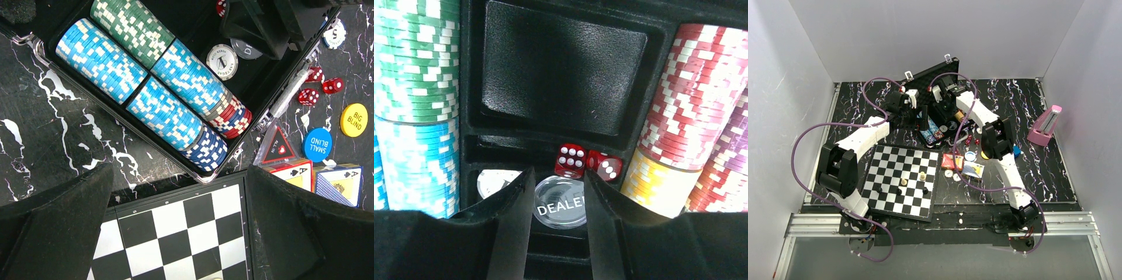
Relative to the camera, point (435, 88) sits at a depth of 0.11 meters.
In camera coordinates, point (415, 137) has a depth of 0.11 meters.
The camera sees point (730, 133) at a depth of 0.13 meters.
